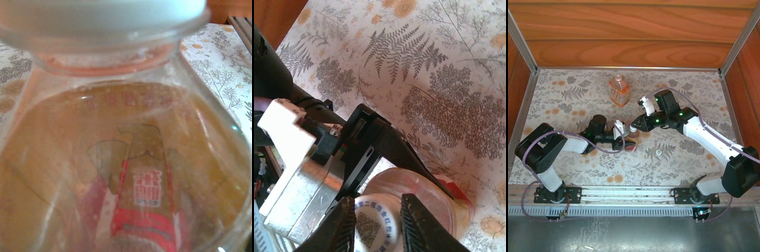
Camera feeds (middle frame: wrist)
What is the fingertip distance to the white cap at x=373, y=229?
1 centimeter.
